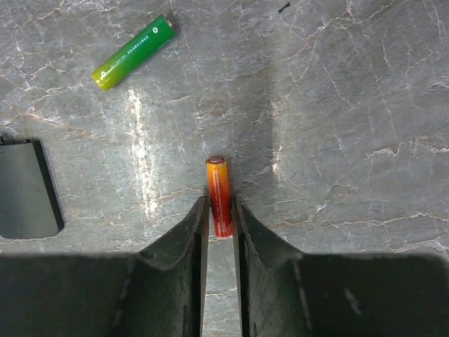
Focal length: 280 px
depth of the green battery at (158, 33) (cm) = 11.8
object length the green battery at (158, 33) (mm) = 43
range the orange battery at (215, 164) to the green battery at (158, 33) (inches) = 2.5
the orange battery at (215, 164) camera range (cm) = 13.7
